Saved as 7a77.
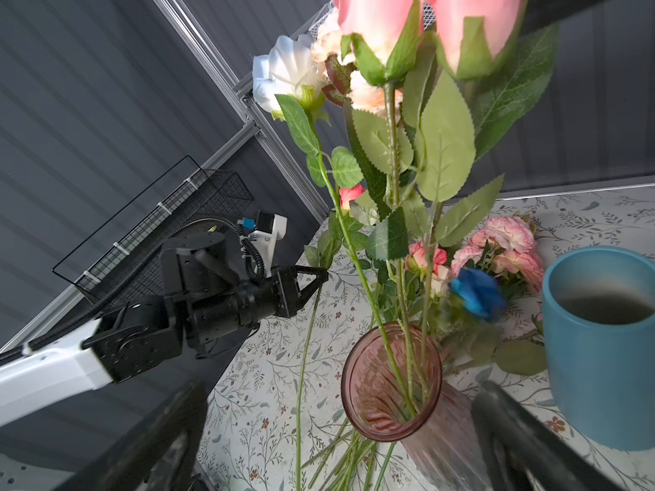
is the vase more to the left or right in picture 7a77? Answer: right
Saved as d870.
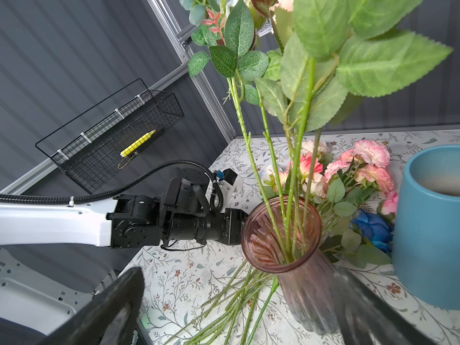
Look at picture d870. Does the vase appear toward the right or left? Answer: right
